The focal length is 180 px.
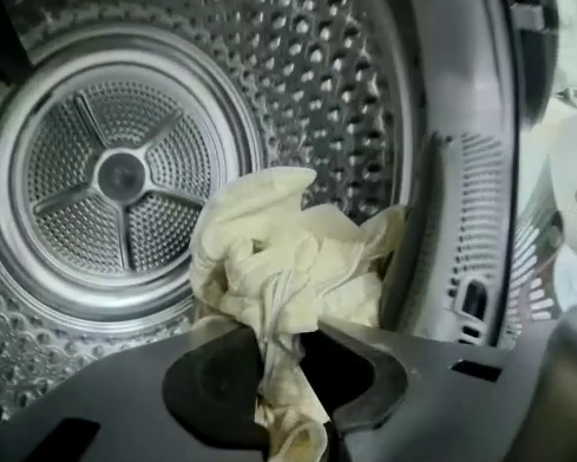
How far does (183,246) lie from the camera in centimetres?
34.1

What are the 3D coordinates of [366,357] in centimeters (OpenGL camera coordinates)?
(2.8, -4.5, -5.4)

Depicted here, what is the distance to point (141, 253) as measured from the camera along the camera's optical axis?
302 millimetres

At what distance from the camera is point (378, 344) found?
0.200 feet

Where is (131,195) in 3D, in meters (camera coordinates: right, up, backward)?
(-0.303, 0.068, -0.272)

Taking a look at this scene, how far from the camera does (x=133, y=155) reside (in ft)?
0.850

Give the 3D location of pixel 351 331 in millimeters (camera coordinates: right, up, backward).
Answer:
(29, -46, -74)

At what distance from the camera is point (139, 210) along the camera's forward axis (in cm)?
28.9

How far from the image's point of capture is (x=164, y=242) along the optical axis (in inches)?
12.70

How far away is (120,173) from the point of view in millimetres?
253

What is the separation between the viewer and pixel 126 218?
278mm

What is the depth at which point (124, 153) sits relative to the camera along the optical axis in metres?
0.247
